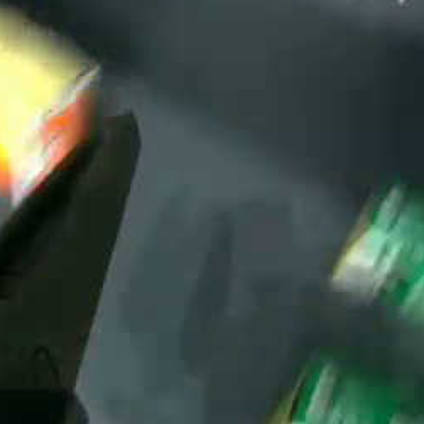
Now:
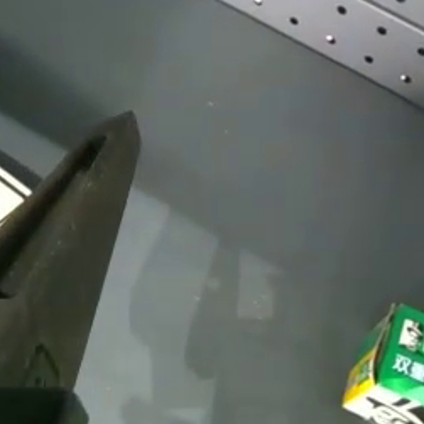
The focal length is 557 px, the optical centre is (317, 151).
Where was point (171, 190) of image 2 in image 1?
[184, 104]
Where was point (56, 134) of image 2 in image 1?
[82, 53]
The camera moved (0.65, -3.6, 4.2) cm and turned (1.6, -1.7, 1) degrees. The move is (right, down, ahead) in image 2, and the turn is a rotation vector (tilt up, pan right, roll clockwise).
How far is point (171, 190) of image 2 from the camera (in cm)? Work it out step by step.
In image 1: (184, 104)
Lens distortion: small
Without the rotation = (184, 104) rotated by (-1.6, 1.7, -1) degrees = (201, 122)
Parallax in y = 122 - 190 = -68 px
Pixels from centre = 122 - 151 = -29 px
Depth = (focal length * move down - pixels from centre * move ahead) / parallax = (557 * (-3.6) - (-29) * 4.2) / (-68) = (-2005.2 - (-121.8)) / (-68) = -1883.4 / (-68) = 27.7 cm
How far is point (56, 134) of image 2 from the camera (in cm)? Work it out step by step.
In image 1: (82, 53)
Lens distortion: small
Without the rotation = (82, 53) rotated by (-1.6, 1.7, -1) degrees = (101, 74)
Parallax in y = 74 - 134 = -60 px
Pixels from centre = 74 - 151 = -77 px
Depth = (focal length * move down - pixels from centre * move ahead) / parallax = (557 * (-3.6) - (-77) * 4.2) / (-60) = (-2005.2 - (-323.4)) / (-60) = -1681.8 / (-60) = 28.0 cm
